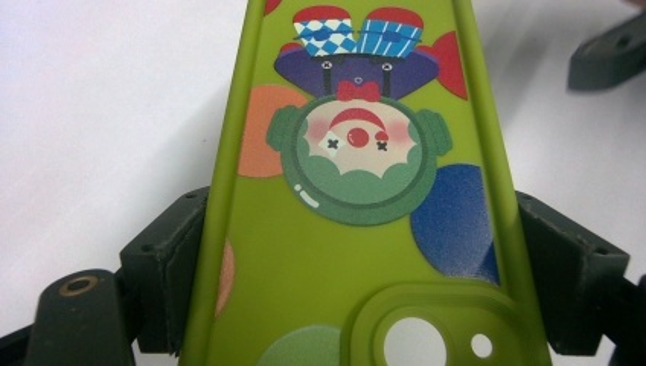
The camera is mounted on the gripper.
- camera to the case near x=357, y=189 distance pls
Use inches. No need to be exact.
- 3 in.
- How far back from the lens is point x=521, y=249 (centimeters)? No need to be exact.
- 7 cm.
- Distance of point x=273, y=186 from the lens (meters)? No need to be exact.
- 0.08 m.
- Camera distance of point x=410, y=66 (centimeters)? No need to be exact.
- 9 cm.
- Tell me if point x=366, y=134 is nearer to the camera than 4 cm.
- No.
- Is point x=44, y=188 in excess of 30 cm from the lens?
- No.
